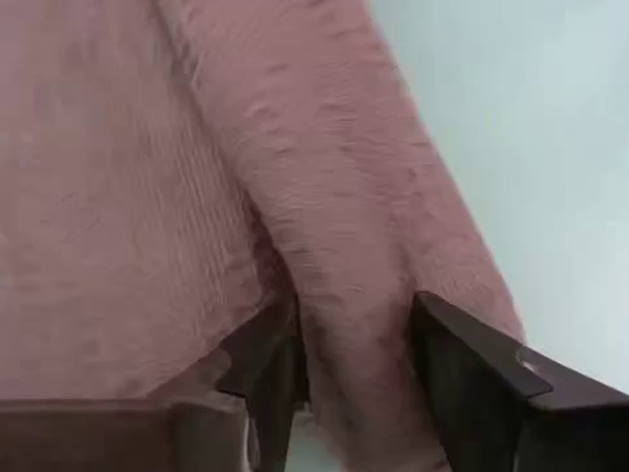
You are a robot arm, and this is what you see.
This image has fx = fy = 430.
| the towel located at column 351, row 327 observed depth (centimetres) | 11 |
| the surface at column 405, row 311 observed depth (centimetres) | 11 |
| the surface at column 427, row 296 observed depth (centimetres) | 10 |
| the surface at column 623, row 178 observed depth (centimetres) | 17 |
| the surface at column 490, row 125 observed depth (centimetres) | 17 |
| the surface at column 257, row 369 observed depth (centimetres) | 7 |
